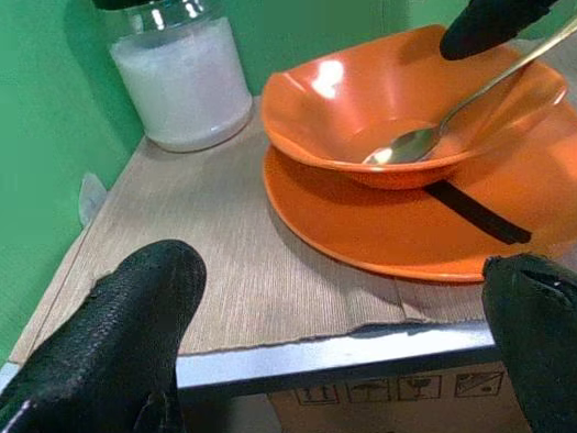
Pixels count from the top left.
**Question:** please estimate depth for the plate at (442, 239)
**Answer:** 254 mm

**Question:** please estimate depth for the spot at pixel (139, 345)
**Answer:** 69 mm

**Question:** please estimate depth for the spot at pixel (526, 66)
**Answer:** 283 mm

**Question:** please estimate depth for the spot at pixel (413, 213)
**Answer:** 274 mm

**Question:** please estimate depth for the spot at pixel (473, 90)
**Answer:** 311 mm

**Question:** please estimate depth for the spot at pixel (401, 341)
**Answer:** 217 mm

